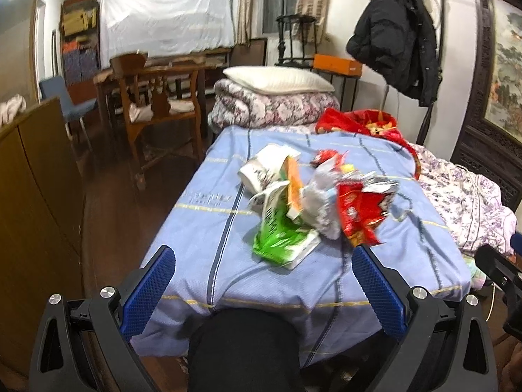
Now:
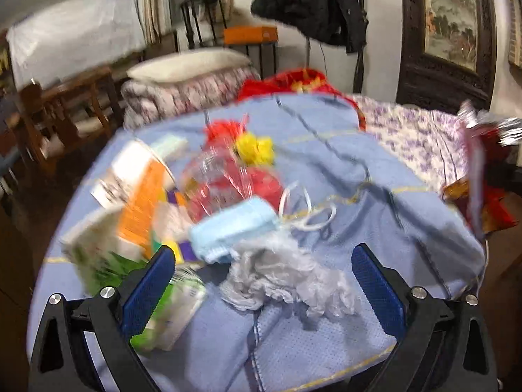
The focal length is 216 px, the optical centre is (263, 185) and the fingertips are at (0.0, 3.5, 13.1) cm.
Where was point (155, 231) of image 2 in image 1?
[301, 207]
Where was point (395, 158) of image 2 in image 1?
[430, 203]
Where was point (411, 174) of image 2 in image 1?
[437, 215]
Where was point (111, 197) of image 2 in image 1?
[258, 176]
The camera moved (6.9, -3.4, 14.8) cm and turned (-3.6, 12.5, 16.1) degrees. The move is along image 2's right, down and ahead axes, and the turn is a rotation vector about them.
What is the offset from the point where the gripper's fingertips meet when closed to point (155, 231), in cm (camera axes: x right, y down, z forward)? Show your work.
Match in image 1: (301, 207)
Lens distortion: too large to triangulate
Depth by eye ≈ 14.0 cm
Right of the camera ≈ -7.8 cm
Down from the camera ≈ 3.3 cm
From the fingertips = (right, down, depth) − fingertips = (-7.8, 3.3, 14.0) − (0.0, 3.5, 13.1) = (-7.8, -0.2, 0.9) cm
Is that point where the fingertips would close? no
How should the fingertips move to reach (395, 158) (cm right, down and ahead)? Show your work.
Match in image 1: (430, 203)
Lens distortion: too large to triangulate
Depth by eye ≈ 27.0 cm
Right of the camera ≈ 19.1 cm
Down from the camera ≈ -3.9 cm
From the fingertips = (right, down, depth) − fingertips = (19.1, -3.9, 27.0) − (0.0, 3.5, 13.1) = (19.1, -7.4, 13.9) cm
Is that point where the fingertips would close? no
